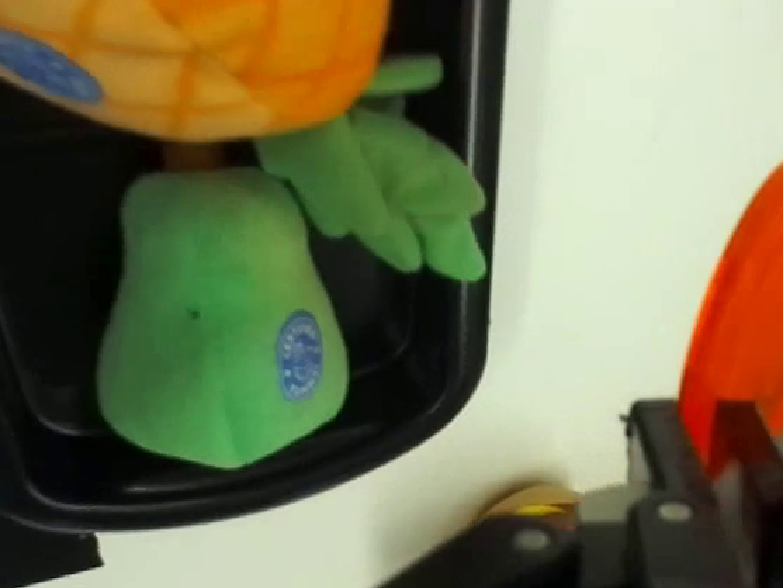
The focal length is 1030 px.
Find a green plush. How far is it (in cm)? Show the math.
Position in the image: (222, 372)
Endpoints: (222, 170), (222, 467)
Apparent size = 467 - 170 = 297 px
Real size: about 7.3 cm
Depth = focal length * real size / apparent size = 1030 * 7.3 / 297 = 25.3 cm
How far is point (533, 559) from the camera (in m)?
0.12
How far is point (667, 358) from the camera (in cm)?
42.9
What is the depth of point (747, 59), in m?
0.34
